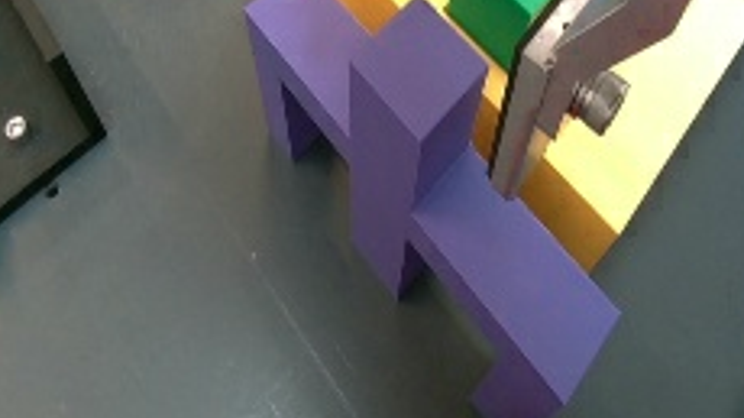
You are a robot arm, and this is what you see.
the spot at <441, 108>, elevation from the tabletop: 3.9in
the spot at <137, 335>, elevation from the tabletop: 0.0in
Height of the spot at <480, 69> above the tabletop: 3.9in
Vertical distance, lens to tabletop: 8.5in
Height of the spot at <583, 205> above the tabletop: 2.0in
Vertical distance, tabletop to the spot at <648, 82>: 2.1in
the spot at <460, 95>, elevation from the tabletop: 3.9in
